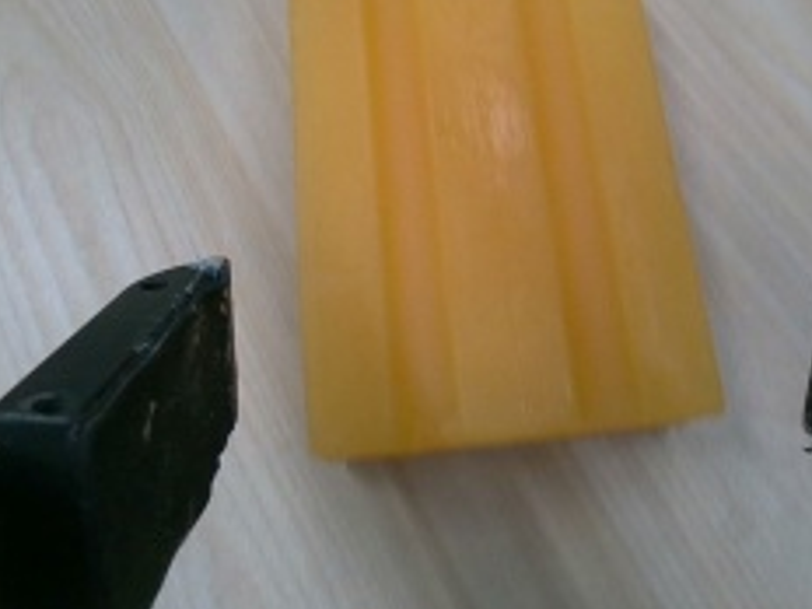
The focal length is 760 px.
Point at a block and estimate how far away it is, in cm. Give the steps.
Location: (495, 176)
Edge pixels: (294, 196), (674, 161)
Apparent size = √((674 - 294)² + (196 - 161)²) = 382 px
Actual size ≈ 7.1 cm
Distance from the camera = focal length × actual size / apparent size = 760 × 7.1 / 382 = 14.1 cm
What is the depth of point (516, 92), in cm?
14.5
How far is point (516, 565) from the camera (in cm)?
14.8
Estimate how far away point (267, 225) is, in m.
0.17
